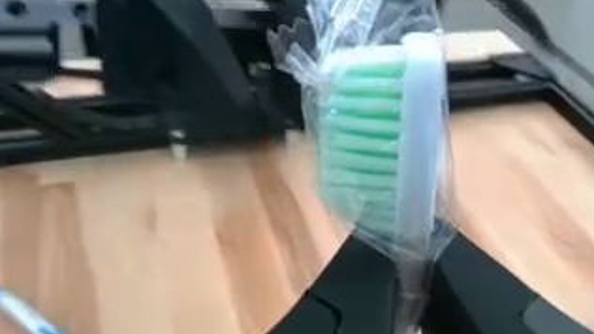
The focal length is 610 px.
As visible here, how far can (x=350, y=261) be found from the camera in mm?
86

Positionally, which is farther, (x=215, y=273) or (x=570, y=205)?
(x=570, y=205)

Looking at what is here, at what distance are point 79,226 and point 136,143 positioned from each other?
0.339 ft

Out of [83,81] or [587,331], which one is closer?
[587,331]

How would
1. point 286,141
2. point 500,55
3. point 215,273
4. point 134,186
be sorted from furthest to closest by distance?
point 500,55, point 286,141, point 134,186, point 215,273

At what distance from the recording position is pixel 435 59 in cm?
8.9

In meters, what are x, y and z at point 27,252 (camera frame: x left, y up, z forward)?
(0.199, -0.063, 0.471)

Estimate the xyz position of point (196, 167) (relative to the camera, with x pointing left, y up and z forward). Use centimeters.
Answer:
(8.9, 0.0, 55.8)

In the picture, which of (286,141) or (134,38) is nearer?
(134,38)

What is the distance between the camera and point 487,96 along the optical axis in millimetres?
662

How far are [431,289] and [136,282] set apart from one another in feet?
1.302

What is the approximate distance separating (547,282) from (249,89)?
382mm

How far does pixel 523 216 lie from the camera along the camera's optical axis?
52.8cm

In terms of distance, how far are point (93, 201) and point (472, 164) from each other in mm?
347

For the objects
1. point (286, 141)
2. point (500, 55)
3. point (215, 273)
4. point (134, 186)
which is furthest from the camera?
point (500, 55)

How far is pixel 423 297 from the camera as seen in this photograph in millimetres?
88

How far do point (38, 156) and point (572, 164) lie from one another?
503 mm

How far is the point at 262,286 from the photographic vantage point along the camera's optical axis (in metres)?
0.455

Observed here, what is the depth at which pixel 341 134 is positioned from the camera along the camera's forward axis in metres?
0.096

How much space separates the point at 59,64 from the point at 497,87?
547 mm

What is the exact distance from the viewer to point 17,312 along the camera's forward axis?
417mm

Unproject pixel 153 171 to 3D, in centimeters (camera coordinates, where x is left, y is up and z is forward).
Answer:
(12.5, -0.3, 55.0)

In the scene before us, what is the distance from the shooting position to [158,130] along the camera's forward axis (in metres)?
0.568
